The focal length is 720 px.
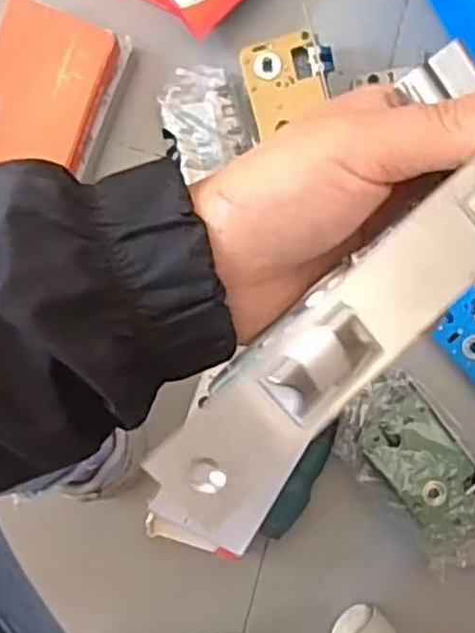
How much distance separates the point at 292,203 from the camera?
0.650 feet

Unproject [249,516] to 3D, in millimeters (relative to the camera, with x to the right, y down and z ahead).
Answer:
(11, 173, 609)

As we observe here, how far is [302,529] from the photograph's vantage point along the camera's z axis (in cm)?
64.8

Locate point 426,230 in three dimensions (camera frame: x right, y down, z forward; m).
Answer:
(0.045, -0.020, 0.168)

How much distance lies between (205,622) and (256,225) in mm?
562

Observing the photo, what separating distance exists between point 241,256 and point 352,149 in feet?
0.14

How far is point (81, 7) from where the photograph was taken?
64.5cm

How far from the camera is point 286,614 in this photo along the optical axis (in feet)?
2.18

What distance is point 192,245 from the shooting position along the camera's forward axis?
20.1cm

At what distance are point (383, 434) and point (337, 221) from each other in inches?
17.51

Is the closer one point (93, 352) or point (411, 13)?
point (93, 352)

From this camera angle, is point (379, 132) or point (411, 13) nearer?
point (379, 132)

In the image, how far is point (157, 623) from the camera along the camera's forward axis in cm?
66.4

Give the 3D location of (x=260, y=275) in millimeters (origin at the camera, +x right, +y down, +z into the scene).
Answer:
(7, -11, 210)

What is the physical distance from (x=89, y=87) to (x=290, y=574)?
0.46 metres

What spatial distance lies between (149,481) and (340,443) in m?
0.18

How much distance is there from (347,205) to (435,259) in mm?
39

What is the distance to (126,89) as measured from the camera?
25.83 inches

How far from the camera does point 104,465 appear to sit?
0.58 m

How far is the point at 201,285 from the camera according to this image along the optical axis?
20.4 cm
